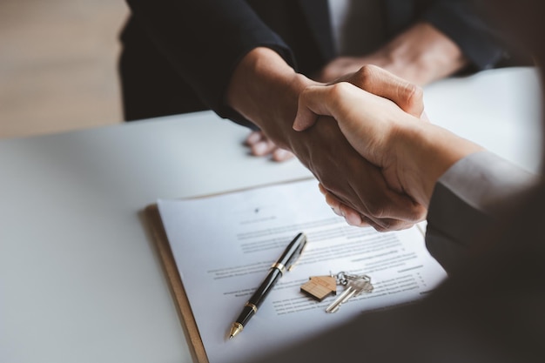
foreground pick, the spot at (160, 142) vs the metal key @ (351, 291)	The metal key @ (351, 291)
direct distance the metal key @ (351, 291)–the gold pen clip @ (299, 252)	0.075 m
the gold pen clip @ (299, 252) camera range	0.957 m
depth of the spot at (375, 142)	0.932 m
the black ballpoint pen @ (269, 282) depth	0.908 m
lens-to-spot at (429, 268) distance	0.938 m
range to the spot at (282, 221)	1.009 m
